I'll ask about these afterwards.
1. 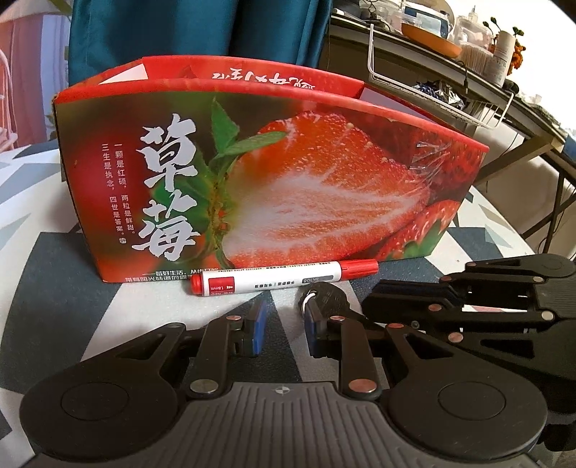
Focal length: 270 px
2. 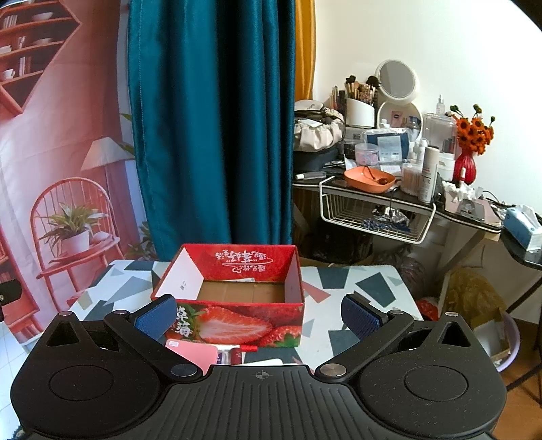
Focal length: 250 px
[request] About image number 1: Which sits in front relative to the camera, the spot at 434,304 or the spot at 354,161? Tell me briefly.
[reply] Pretty sure it's the spot at 434,304.
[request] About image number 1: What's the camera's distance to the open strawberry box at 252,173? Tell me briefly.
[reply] The open strawberry box at 252,173 sits about 134 mm away.
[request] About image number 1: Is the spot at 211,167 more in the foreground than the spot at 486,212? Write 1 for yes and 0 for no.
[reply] 1
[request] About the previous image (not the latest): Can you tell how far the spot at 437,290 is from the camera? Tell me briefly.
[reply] Its depth is about 134 mm.
